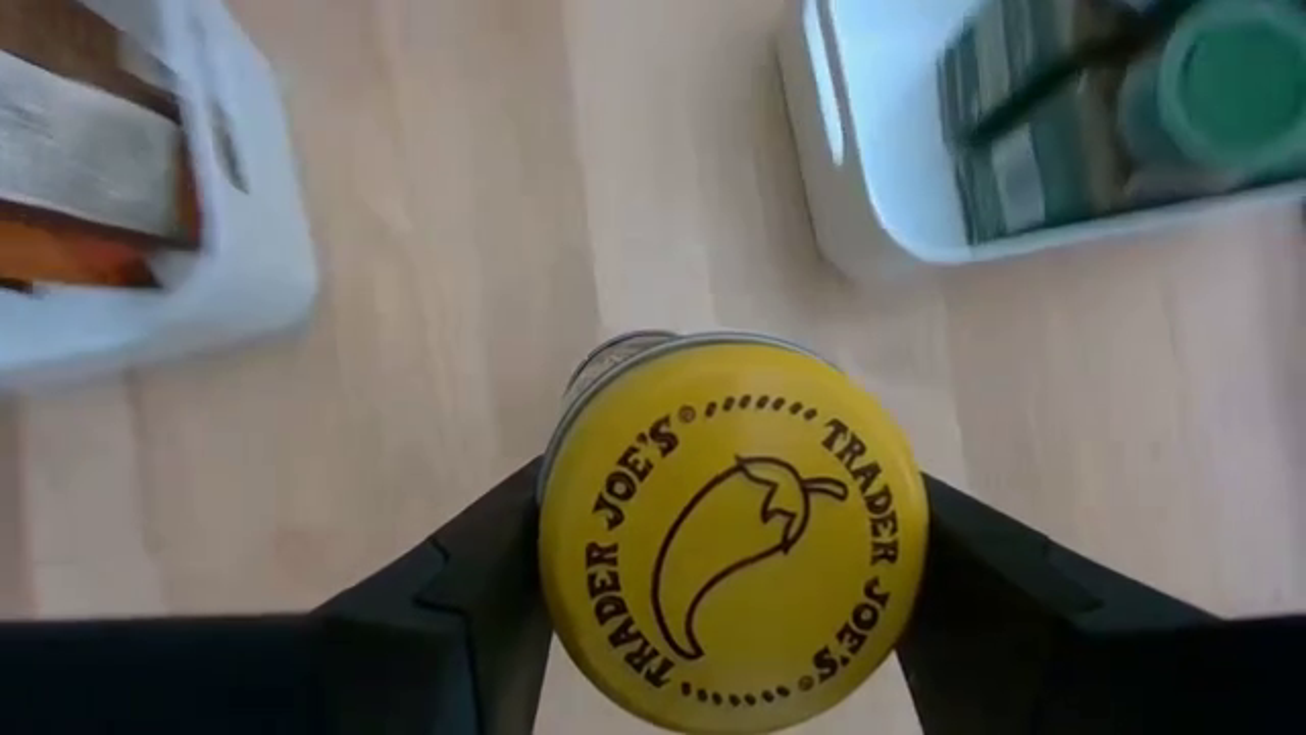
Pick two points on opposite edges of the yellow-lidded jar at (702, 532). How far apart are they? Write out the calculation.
Actual size ≈ 4.6 cm
Opposite edges: (541, 532), (925, 532)
Apparent size = 925 - 541 = 384 px
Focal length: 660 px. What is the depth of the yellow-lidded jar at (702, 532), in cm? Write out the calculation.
Depth = focal length × actual size / apparent size = 660 × 4.6 / 384 = 7.9 cm
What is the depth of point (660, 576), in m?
0.08
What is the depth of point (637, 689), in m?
0.08
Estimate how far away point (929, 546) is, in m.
0.08
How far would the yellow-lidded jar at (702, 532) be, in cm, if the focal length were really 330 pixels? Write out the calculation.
Depth = focal length × actual size / apparent size = 330 × 4.6 / 384 = 4.0 cm
